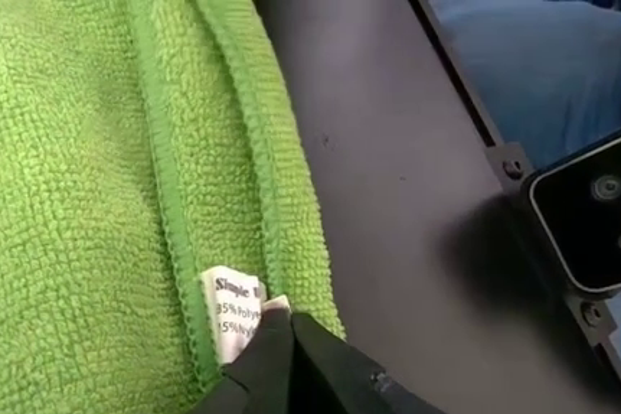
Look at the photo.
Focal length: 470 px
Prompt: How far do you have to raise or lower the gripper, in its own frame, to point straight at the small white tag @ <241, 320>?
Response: Offset is 1 cm up.

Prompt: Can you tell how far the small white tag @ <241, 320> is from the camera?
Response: The camera is 10 cm from the small white tag @ <241, 320>.

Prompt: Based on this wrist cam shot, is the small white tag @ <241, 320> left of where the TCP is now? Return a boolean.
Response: True

